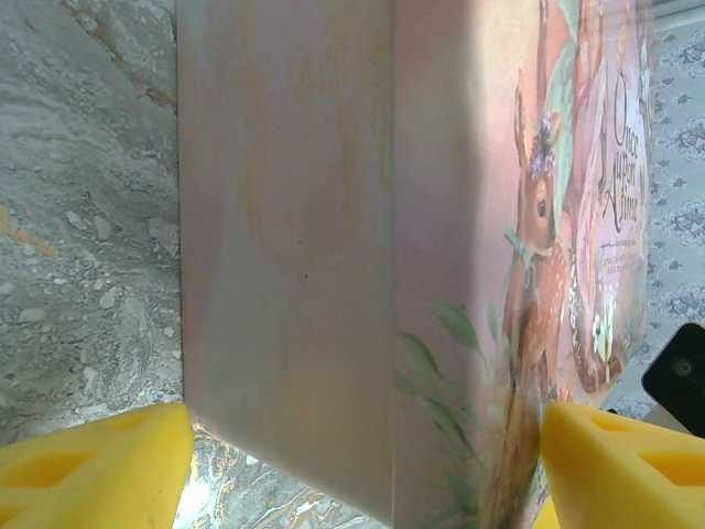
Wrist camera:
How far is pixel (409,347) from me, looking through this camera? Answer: 7.2 centimeters.
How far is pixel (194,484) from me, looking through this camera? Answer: 12.5 centimeters.
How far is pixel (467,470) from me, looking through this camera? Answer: 6.8 centimeters.
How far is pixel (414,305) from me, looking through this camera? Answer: 7.1 centimeters.
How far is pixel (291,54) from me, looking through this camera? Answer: 8.7 centimeters.
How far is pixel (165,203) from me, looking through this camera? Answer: 11.4 centimeters.
